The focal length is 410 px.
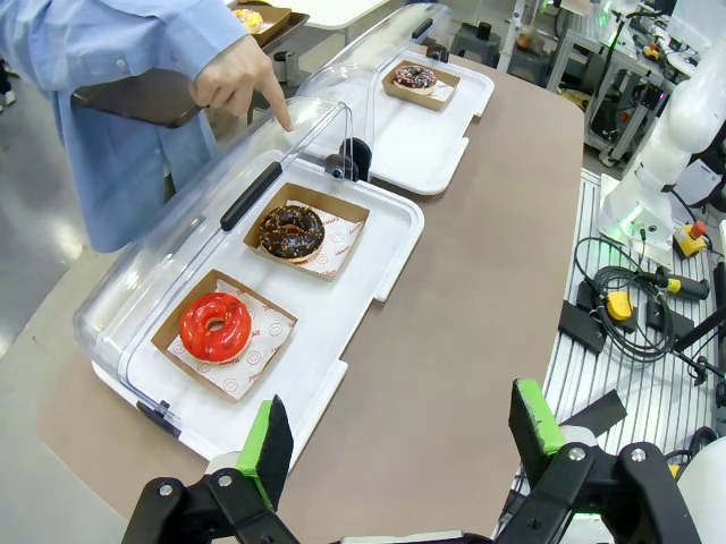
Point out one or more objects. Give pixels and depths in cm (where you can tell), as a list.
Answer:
- person (125,40)
- white plastic tray (380,232): 61.0 cm
- clear curved lid (149,273)
- brown table (477,285): 58.4 cm
- glossy red donut (217,326): 50.0 cm
- choc donut (292,232): 57.1 cm

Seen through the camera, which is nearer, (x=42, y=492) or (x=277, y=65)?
(x=42, y=492)

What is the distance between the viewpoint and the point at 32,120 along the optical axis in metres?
2.116

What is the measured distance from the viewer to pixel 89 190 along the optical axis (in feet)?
1.628

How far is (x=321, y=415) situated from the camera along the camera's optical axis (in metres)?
0.468

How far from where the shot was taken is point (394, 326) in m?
0.539

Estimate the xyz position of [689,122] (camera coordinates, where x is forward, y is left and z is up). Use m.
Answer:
(0.581, -0.642, 0.302)

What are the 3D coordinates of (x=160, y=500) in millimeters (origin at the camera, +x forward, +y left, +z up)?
(83, 50, -56)

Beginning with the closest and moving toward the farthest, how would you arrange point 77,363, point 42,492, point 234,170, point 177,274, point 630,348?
point 177,274 → point 234,170 → point 77,363 → point 630,348 → point 42,492

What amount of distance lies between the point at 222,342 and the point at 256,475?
1.294 feet

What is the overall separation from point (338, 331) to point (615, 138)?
7.980 ft

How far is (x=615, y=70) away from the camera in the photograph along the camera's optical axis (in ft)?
5.828

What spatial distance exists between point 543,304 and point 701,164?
1870mm

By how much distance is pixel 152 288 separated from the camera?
1.148 ft

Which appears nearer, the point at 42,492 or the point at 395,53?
the point at 395,53

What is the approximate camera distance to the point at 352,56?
0.567 metres

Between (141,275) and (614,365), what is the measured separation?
0.789 metres

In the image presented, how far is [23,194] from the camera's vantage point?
5.723 ft
